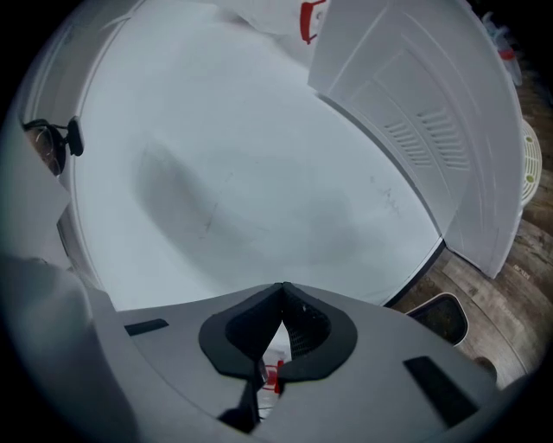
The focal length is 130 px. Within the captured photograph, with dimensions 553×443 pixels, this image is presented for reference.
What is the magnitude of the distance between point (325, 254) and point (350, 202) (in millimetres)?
160

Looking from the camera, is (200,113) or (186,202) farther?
(186,202)

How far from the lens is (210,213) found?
31.9 centimetres

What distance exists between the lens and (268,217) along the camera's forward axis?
319 millimetres

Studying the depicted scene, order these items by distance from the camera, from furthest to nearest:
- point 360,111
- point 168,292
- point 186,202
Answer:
point 168,292 → point 186,202 → point 360,111

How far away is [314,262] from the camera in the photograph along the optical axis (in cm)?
36.7

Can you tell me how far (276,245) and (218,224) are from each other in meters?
0.168

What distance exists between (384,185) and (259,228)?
0.341m

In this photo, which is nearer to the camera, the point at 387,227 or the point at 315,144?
the point at 315,144

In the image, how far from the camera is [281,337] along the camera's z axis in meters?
0.513

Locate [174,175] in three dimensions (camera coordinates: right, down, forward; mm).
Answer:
(-278, -118, 281)

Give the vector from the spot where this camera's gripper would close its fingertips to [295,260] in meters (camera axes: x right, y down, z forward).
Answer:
(0.051, 0.065, 0.259)

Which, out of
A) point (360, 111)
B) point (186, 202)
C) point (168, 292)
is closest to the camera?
point (360, 111)

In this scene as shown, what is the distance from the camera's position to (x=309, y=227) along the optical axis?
1.070 ft

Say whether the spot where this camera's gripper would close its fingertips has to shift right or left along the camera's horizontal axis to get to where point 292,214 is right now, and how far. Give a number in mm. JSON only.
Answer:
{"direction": "right", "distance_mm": 37}

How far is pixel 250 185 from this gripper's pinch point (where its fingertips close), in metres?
0.235

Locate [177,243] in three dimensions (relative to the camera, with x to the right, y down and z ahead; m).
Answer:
(-0.335, 0.078, 0.360)

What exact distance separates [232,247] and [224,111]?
1.125 ft

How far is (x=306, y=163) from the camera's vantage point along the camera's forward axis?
268 mm

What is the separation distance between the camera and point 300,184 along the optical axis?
0.942ft

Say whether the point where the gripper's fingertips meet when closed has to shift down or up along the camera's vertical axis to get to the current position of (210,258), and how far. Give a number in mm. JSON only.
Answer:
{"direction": "down", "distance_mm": 67}

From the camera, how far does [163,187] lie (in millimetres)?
293

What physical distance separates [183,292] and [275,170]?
0.618 m

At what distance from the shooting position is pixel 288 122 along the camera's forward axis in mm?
237

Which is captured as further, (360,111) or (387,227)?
(387,227)

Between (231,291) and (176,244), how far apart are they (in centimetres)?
24.9

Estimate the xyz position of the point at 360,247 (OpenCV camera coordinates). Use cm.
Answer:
(23.9, 8.3, 34.7)
